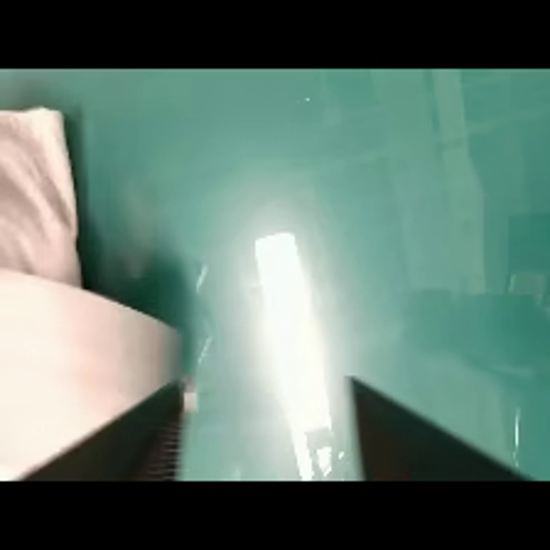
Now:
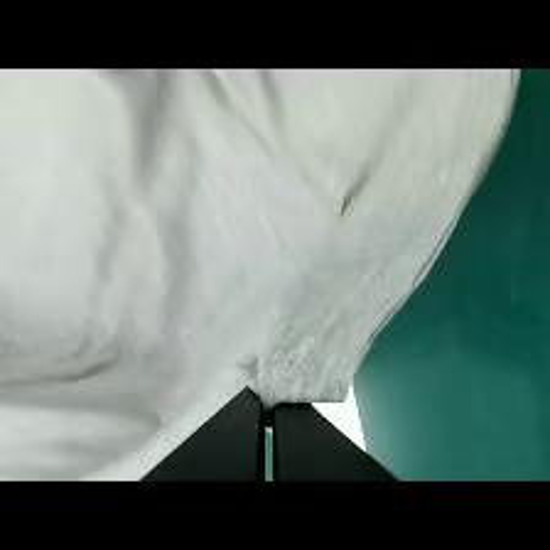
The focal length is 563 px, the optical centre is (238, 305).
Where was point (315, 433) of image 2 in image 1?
on the gripper
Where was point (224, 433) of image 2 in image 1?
on the gripper
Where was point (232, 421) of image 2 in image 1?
on the gripper
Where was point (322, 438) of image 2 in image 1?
on the gripper
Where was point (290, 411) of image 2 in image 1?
on the gripper
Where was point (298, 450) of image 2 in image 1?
on the gripper
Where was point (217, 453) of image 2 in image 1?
on the gripper
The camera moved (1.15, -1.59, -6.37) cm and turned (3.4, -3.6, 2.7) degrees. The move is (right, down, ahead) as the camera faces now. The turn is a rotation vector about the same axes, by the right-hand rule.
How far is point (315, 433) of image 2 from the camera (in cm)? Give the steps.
Match in image 1: it moves with the camera, so can't triangulate
Depth ≈ 12.4 cm
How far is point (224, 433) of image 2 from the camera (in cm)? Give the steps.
Match in image 1: it moves with the camera, so can't triangulate
Depth ≈ 12.5 cm
